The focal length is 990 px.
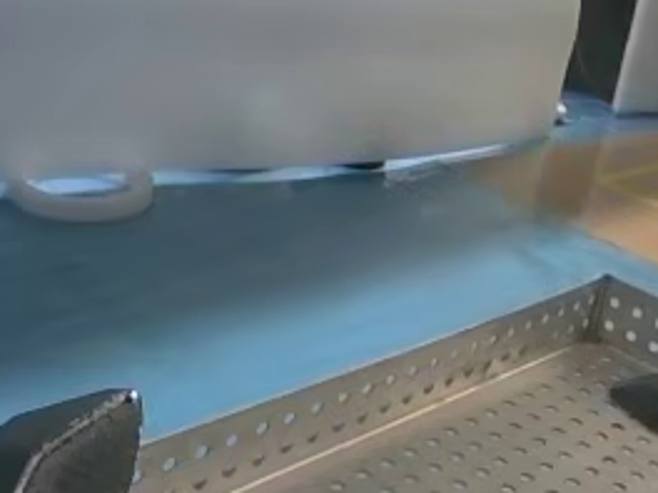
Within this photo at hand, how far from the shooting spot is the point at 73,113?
0.65 metres

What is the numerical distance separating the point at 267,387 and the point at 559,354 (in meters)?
0.17

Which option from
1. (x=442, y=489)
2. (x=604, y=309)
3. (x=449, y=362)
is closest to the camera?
(x=442, y=489)

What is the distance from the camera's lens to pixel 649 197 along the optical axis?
2.697 feet

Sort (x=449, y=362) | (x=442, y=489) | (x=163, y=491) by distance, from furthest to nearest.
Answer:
(x=449, y=362)
(x=442, y=489)
(x=163, y=491)

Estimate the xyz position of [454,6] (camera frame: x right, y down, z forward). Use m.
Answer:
(0.101, -0.190, 0.787)

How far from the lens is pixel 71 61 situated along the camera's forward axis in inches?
24.87

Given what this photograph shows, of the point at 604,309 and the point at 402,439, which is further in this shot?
the point at 604,309

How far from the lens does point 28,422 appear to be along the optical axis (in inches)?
3.64

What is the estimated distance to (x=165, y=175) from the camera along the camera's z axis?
0.71 meters

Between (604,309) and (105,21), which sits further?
(105,21)

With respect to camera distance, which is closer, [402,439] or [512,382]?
[402,439]

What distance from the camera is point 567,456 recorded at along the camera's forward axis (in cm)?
44.8

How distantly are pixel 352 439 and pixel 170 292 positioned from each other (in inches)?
6.58

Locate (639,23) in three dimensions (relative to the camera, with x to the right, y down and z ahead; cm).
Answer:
(31.8, -22.7, 100.8)

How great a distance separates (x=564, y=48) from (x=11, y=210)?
1.700 feet

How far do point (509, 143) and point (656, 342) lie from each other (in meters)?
0.39

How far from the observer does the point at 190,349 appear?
1.628 feet

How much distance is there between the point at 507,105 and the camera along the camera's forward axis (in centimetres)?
87.4

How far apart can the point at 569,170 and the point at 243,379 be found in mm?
483

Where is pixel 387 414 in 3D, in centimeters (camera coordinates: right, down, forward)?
(2.8, 7.8, 45.2)

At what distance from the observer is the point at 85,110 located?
0.65m

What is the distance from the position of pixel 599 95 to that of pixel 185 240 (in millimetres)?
613
